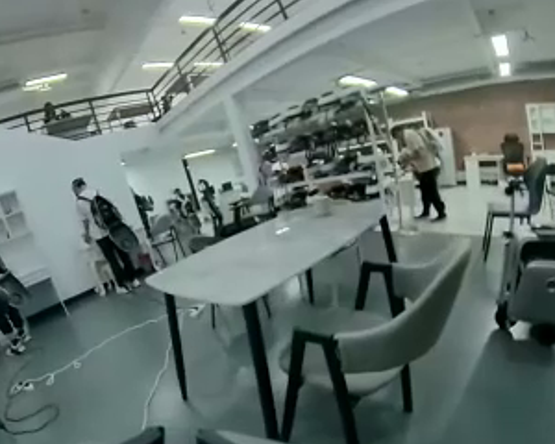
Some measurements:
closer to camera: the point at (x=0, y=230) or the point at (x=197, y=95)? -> Out of the point at (x=0, y=230) and the point at (x=197, y=95), closest to the camera is the point at (x=0, y=230).
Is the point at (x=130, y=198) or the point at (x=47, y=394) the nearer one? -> Comparing the point at (x=130, y=198) and the point at (x=47, y=394), the smaller distance from the camera belongs to the point at (x=47, y=394).
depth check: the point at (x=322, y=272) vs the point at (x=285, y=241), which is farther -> Given the point at (x=322, y=272) and the point at (x=285, y=241), the farther one from the lens is the point at (x=322, y=272).
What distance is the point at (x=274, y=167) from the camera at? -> The point at (x=274, y=167) appears at a camera distance of 4.5 metres.
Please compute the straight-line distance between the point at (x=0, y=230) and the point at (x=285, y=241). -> The distance of the point at (x=0, y=230) from the point at (x=285, y=241) is about 3.6 metres.
